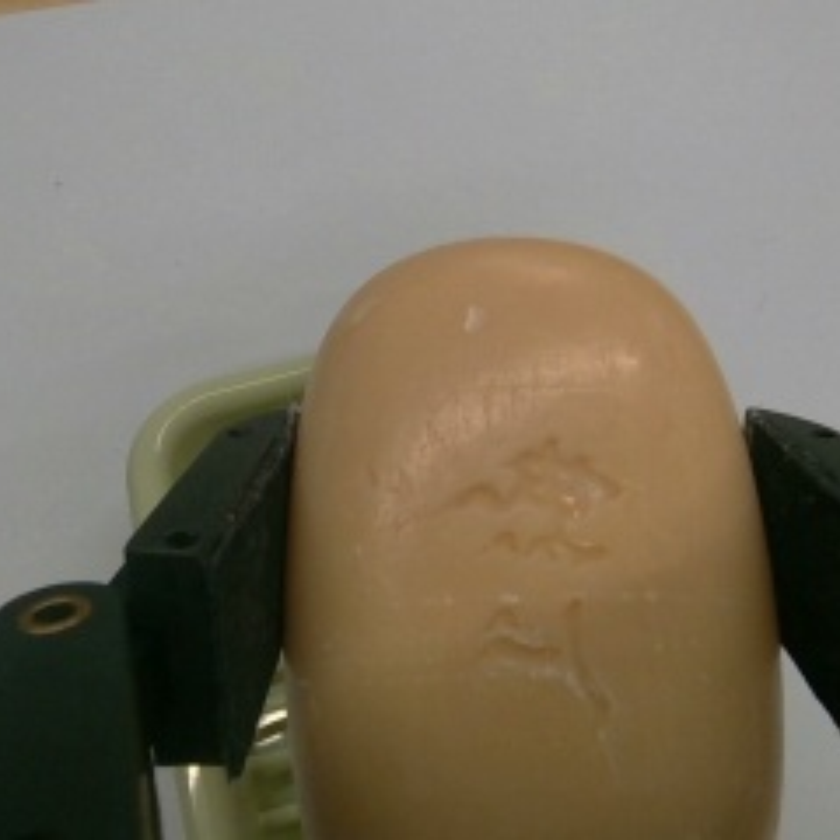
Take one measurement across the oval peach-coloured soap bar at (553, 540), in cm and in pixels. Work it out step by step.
Real size ≈ 5.1 cm
Edges: (292, 540), (761, 540)
Size in pixels = 761 - 292 = 469 px
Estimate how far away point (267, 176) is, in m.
0.24
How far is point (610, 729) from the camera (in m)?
0.07
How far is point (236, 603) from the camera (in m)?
0.07
